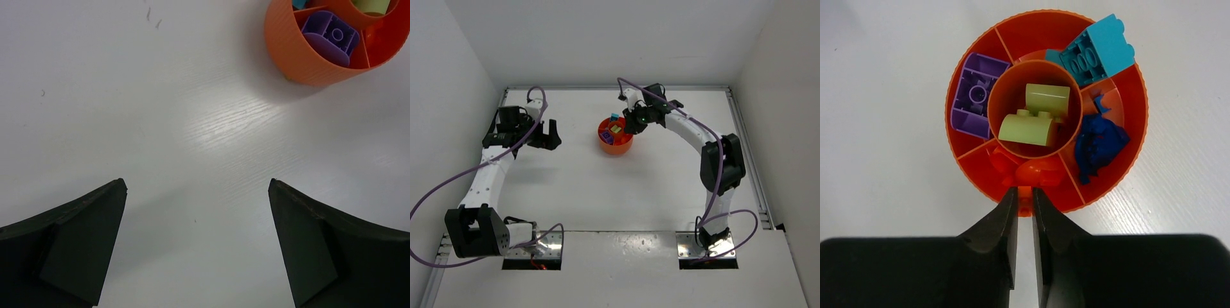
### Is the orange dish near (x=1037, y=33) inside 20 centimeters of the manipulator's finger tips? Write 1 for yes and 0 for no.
1

